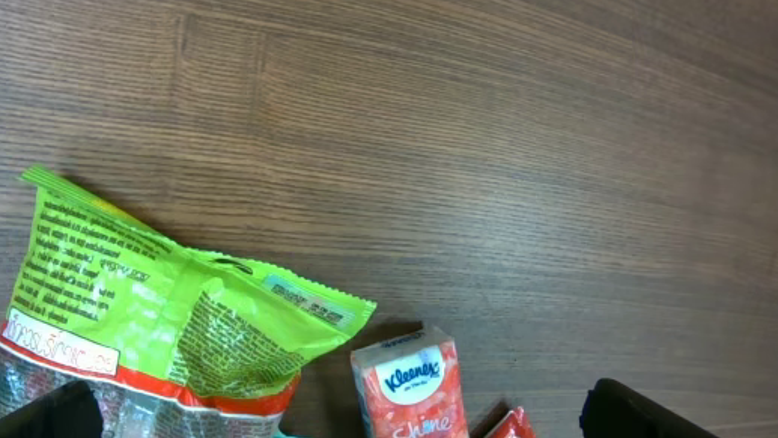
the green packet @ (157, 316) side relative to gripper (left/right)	left
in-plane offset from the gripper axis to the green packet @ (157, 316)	left 6.9 centimetres, down 3.6 centimetres
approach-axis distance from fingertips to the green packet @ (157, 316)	8.0 centimetres
